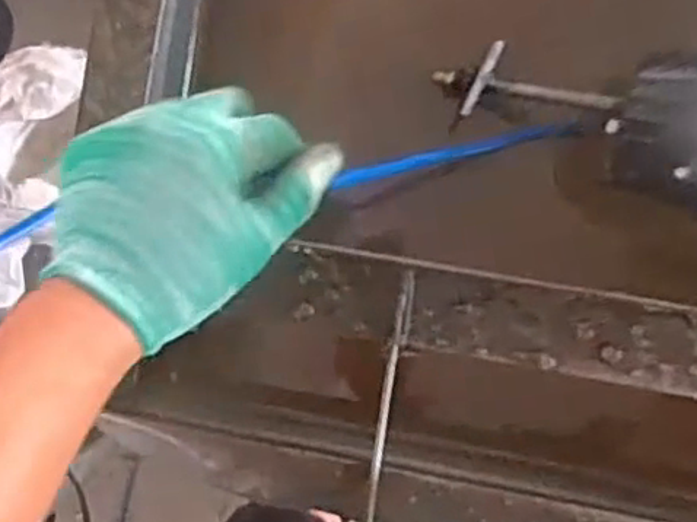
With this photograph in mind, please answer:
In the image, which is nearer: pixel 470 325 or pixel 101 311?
pixel 101 311

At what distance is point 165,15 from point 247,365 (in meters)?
0.279

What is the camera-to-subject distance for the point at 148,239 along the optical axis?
14.74 inches

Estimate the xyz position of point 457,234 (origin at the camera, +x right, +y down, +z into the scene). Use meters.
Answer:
(0.096, -0.025, 0.886)

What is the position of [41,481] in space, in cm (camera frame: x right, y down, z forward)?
(-12.4, 9.0, 34.8)

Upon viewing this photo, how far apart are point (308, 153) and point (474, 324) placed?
0.532ft

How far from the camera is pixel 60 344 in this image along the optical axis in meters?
0.355

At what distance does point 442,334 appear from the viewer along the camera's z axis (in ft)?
1.730

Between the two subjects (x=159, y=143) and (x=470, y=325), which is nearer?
(x=159, y=143)

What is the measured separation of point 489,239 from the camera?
881 mm

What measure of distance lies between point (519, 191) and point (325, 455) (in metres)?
0.416

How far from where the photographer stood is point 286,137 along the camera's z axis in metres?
0.415

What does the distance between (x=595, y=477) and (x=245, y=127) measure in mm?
347

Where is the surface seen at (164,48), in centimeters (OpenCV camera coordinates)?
(-11.4, -13.0, 54.1)

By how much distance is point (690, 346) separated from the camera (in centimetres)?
53.2

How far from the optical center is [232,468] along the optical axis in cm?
53.0

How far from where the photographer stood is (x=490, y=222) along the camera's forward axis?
881 mm

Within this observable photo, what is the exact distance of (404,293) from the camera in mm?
522

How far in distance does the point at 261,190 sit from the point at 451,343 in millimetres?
172

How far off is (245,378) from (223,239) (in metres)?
0.317

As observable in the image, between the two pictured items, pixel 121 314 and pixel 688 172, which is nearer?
pixel 121 314
